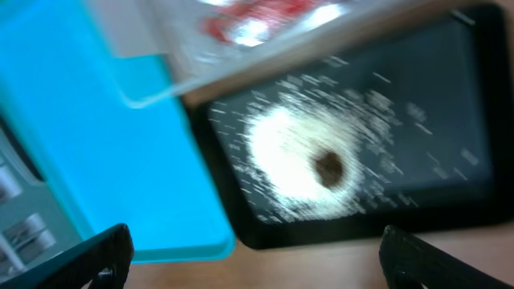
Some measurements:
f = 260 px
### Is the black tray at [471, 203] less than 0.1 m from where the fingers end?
No.

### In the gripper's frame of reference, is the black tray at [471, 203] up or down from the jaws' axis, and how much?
0.081 m down.

